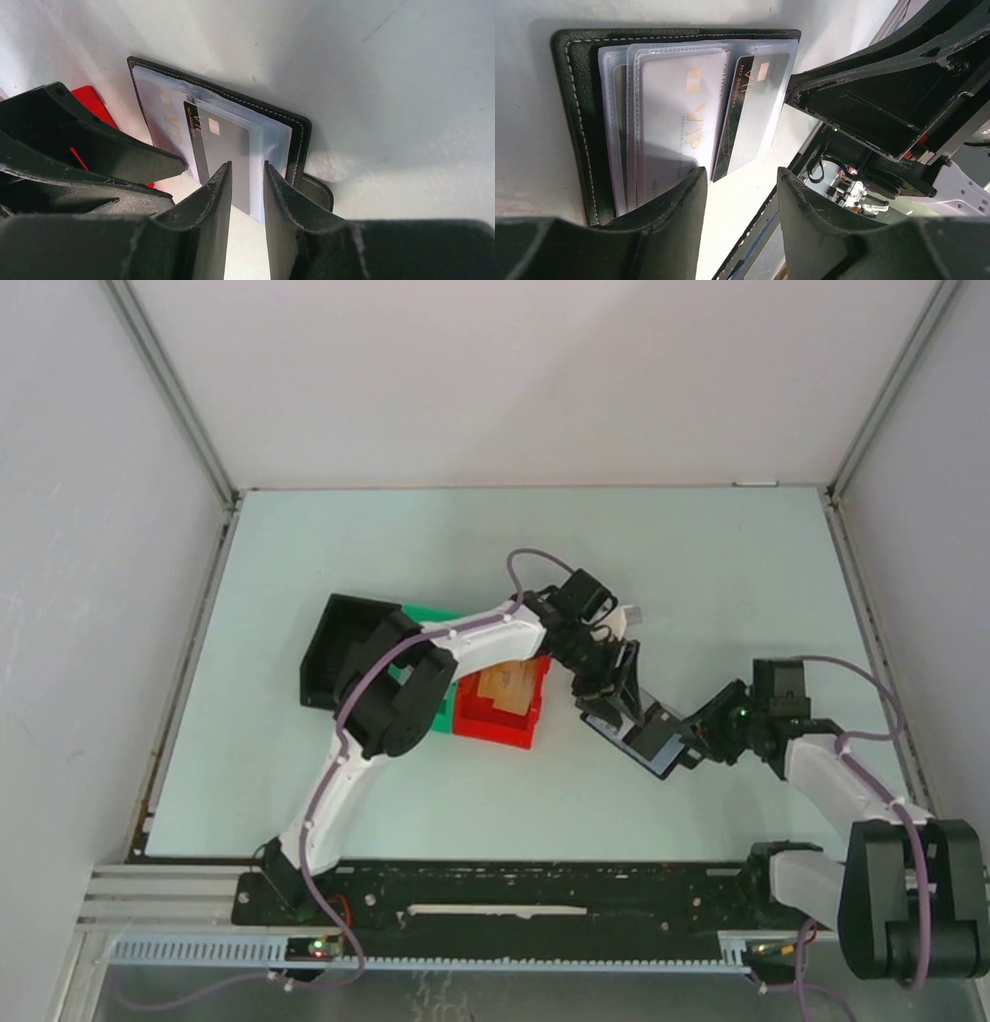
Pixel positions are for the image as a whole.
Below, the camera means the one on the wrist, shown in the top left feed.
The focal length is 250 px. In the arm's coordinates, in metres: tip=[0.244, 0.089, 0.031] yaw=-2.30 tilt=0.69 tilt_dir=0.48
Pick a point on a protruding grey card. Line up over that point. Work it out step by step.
Protruding grey card: pixel (230, 151)
Going straight down, the gripper lands at: (257, 158)
Error right in the picture ≈ -0.021 m
Error up in the picture ≈ -0.004 m
Picture right, in the arm's axes = (cos(yaw), sin(yaw)) = (cos(-2.30), sin(-2.30)) = (-0.666, -0.746)
Picture up, in the arm's axes = (-sin(yaw), cos(yaw)) = (0.746, -0.666)
Move = error right × picture right + error up × picture up = -0.021 × (-0.666, -0.746) + (-0.004) × (0.746, -0.666) = (0.011, 0.018) m
Target = tip + move = (0.244, 0.089) + (0.011, 0.018) = (0.255, 0.107) m
Length of the move = √(0.011² + 0.018²) = 0.021 m
Lined up already (within 0.02 m)? 0.021 ≥ 0.02, so no
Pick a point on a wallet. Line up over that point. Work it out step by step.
Wallet: pixel (301, 137)
Going straight down, the gripper lands at: (257, 158)
Error right in the picture ≈ 0.023 m
Error up in the picture ≈ 0.023 m
Picture right, in the arm's axes = (cos(yaw), sin(yaw)) = (cos(-2.30), sin(-2.30)) = (-0.666, -0.746)
Picture up, in the arm's axes = (-sin(yaw), cos(yaw)) = (0.746, -0.666)
Move = error right × picture right + error up × picture up = 0.023 × (-0.666, -0.746) + 0.023 × (0.746, -0.666) = (0.002, -0.032) m
Target = tip + move = (0.244, 0.089) + (0.002, -0.032) = (0.246, 0.057) m
Length of the move = √(0.002² + (-0.032)²) = 0.032 m
Lined up already (within 0.02 m)? 0.032 ≥ 0.02, so no
